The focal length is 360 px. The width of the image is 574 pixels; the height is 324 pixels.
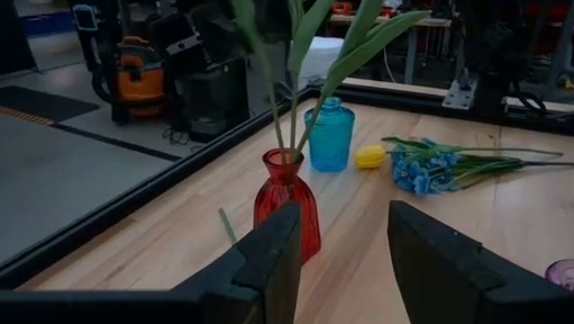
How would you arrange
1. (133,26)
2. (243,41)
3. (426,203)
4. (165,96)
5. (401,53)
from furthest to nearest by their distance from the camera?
1. (133,26)
2. (401,53)
3. (165,96)
4. (426,203)
5. (243,41)

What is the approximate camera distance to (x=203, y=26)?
1.206ft

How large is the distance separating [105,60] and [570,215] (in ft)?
10.439

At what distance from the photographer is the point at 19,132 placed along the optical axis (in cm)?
286.2

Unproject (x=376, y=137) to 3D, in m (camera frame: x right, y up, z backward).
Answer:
(0.154, 0.041, -0.611)

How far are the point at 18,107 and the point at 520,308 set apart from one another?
405.2 cm

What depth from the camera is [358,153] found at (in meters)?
0.524

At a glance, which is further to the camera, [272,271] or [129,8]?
[129,8]

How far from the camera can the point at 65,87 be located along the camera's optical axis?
3.789m

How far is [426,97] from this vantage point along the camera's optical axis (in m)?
0.736

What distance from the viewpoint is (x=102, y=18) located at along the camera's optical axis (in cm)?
347.4

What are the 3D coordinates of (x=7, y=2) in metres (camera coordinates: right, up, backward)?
(-2.780, 1.588, -3.796)

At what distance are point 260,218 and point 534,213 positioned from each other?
32.6cm

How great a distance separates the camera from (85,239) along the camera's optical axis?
411 mm

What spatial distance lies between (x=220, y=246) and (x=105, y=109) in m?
3.208

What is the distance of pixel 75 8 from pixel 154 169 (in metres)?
2.205

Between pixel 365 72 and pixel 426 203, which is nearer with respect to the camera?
pixel 426 203

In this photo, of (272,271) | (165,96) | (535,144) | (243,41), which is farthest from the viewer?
(165,96)

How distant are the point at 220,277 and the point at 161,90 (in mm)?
2898

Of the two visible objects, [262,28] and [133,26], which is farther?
[133,26]

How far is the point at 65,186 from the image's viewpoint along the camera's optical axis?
2.141 meters

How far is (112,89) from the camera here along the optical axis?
111.76 inches

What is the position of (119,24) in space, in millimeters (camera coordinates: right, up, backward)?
(-1553, 1285, -3478)
